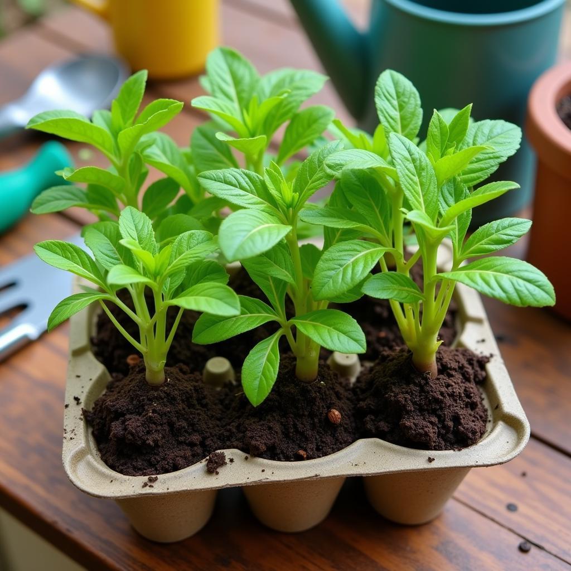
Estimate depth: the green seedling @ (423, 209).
I'd say 37.3 cm.
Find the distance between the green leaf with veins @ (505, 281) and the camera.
The green leaf with veins @ (505, 281) sits about 35.9 cm away.
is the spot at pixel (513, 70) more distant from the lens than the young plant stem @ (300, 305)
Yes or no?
yes
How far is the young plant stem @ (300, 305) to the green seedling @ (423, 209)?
Approximately 6.0 cm.
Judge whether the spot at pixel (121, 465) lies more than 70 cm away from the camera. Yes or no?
no
